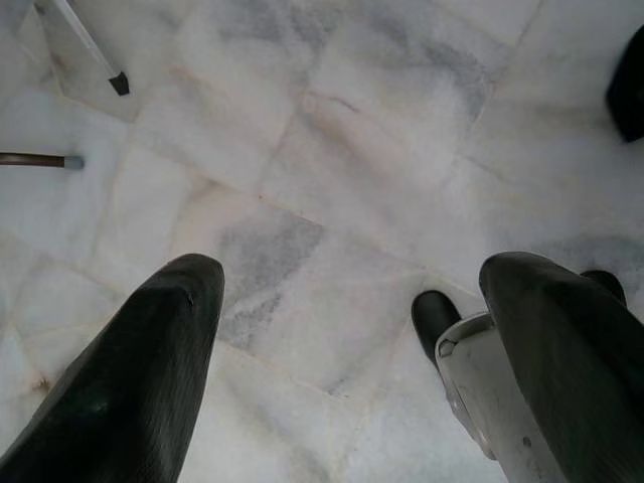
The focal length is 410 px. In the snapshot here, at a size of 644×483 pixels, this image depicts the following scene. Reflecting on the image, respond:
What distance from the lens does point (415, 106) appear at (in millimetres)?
644

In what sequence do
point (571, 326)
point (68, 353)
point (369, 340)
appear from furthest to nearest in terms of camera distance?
point (68, 353) > point (369, 340) > point (571, 326)

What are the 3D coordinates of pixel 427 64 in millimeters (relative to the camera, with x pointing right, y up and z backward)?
(161, 282, -645)

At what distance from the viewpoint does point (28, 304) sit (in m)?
0.739

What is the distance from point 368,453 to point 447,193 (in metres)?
0.417

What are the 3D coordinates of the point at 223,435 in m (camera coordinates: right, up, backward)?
(-0.167, -0.316, -0.661)

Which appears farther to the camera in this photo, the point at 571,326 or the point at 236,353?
the point at 236,353

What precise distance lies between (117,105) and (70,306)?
0.372 m

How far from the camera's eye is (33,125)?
2.541ft

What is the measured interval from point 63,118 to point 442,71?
0.688 metres

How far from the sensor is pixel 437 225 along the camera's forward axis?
0.627 metres

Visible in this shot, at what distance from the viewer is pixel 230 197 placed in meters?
0.683

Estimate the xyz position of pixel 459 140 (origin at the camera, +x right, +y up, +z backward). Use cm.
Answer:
(20.7, 15.7, -63.0)

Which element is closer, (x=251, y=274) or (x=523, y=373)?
(x=523, y=373)

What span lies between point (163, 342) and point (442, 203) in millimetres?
607

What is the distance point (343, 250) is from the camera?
647 millimetres

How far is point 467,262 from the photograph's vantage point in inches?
24.28

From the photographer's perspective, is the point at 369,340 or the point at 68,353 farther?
the point at 68,353

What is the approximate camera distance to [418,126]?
64.2cm

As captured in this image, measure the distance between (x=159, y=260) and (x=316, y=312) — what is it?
28.7cm

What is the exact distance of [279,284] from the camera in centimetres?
66.0

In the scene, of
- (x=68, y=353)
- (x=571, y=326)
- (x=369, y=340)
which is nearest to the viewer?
(x=571, y=326)

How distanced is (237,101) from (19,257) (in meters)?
0.501
